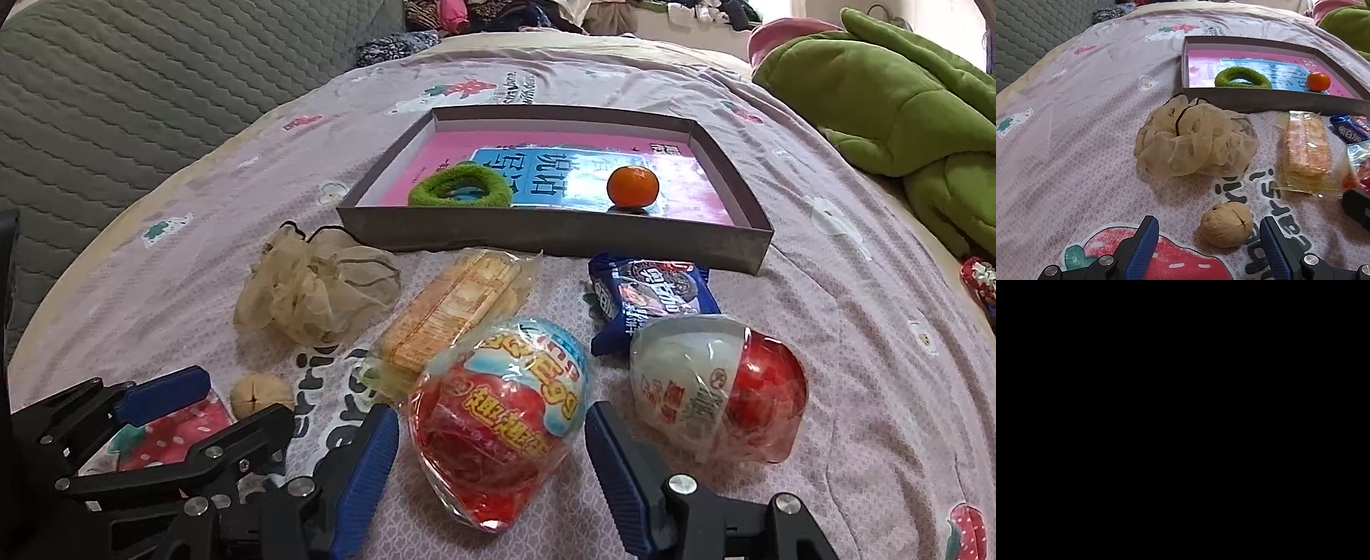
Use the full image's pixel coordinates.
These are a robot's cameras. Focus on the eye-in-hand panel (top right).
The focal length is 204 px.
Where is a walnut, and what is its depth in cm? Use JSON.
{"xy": [1226, 224], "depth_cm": 11.3}
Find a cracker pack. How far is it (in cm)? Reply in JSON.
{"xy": [1307, 147], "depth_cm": 15.6}
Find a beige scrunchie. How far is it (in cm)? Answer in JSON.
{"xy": [1193, 142], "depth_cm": 13.4}
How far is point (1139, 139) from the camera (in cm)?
16.6
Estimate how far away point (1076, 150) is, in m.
0.168
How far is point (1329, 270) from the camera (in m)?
0.066
